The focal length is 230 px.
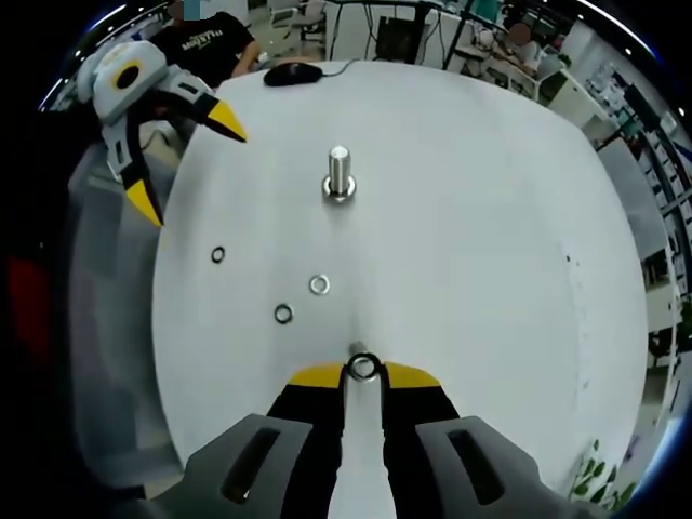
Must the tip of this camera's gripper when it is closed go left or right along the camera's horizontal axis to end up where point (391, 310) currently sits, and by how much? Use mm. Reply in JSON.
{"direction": "right", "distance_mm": 31}

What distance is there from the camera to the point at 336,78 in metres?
0.32

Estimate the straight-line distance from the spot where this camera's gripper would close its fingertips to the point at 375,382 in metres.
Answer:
0.08

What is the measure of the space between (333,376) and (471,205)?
0.25 meters

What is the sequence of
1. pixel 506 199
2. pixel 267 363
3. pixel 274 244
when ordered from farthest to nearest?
1. pixel 506 199
2. pixel 274 244
3. pixel 267 363

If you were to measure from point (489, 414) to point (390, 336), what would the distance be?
15.4cm

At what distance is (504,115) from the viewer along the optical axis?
0.33 m

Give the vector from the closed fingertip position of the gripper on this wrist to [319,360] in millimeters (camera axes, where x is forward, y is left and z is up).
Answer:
(69, 36, -25)

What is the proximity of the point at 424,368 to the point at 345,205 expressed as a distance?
0.18 meters

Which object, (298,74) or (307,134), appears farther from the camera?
(298,74)

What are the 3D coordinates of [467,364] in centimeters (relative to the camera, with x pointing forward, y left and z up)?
(19.8, -11.5, -10.1)

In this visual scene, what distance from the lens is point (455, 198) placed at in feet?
0.82

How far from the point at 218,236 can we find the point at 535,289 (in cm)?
38.5

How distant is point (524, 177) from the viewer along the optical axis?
0.28m

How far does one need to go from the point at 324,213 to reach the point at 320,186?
1.41 inches

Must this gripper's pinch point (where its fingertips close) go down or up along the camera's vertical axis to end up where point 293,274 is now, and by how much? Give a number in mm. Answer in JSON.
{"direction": "up", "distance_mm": 53}

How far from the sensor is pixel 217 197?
0.777 feet

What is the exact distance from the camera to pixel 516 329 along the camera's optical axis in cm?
21.0

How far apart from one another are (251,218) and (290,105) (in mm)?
211

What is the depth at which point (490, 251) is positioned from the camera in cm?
23.4

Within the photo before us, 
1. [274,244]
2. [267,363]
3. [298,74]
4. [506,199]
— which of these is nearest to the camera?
[267,363]

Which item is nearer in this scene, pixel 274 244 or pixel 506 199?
pixel 274 244

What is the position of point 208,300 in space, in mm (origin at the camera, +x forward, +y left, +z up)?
(203, 152, -36)

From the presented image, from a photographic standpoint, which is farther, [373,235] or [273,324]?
[373,235]

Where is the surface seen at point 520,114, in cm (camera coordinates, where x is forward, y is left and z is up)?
(34.4, -39.1, 35.5)

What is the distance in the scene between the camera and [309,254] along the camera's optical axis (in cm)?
22.2

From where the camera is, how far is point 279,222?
23.0 centimetres
